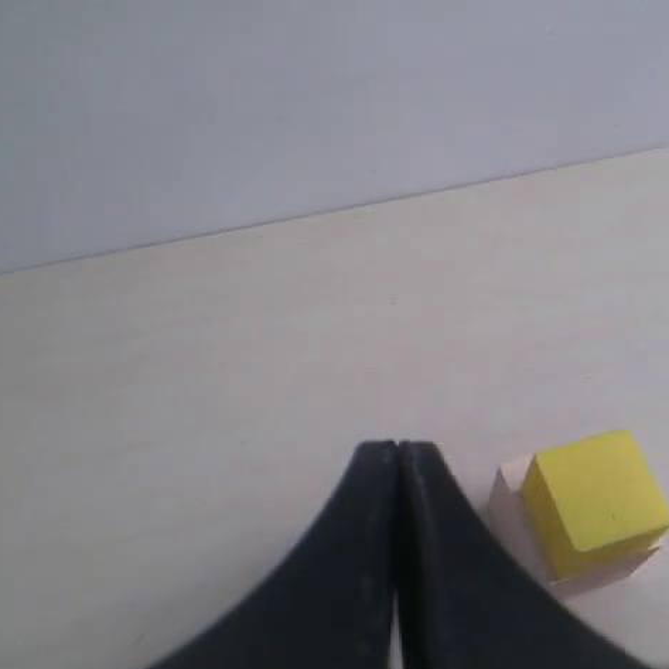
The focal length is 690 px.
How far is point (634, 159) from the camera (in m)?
0.737
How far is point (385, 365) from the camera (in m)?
0.605
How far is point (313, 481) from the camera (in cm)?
54.8
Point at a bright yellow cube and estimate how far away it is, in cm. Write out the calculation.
Pixel: (594, 501)
Endpoints: (537, 525), (652, 475)
Apparent size = √((652 − 537)² + (525 − 475)²) = 125 px
True size ≈ 7.5 cm
Distance from the camera = focal length × true size / apparent size = 690 × 7.5 / 125 = 41.4 cm
